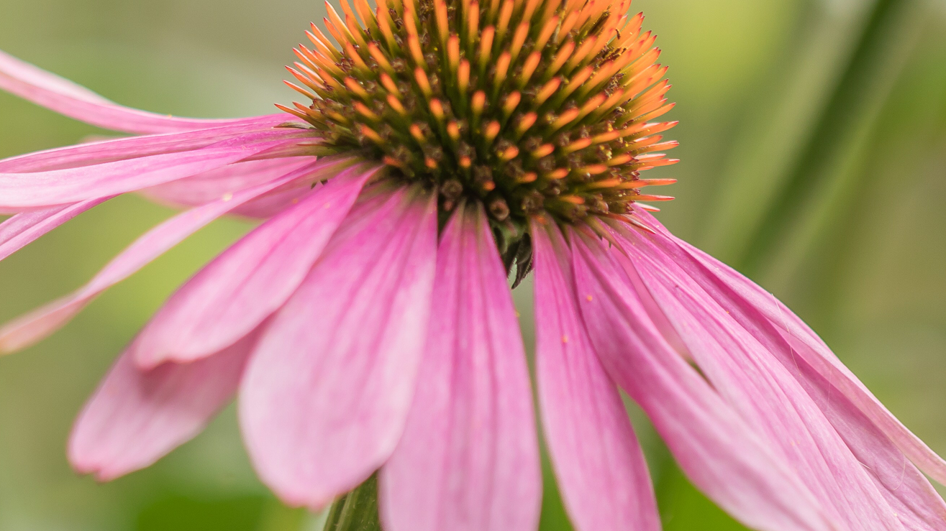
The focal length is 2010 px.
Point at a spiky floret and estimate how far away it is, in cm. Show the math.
Location: (490, 83)
Endpoints: (308, 31), (675, 142)
Size in the image = √((675 - 308)² + (142 - 31)²) = 383 px
Physical size ≈ 3.2 cm
Distance = focal length × physical size / size in the image = 2010 × 3.2 / 383 = 16.8 cm
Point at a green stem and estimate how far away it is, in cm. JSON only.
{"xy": [872, 35], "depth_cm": 19.5}
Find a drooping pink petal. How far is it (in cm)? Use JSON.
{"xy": [106, 154], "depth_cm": 15.8}
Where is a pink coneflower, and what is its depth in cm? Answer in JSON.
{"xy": [430, 306], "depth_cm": 14.0}
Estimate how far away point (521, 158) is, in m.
0.160
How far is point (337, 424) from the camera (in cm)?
12.6
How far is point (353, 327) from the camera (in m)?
0.134
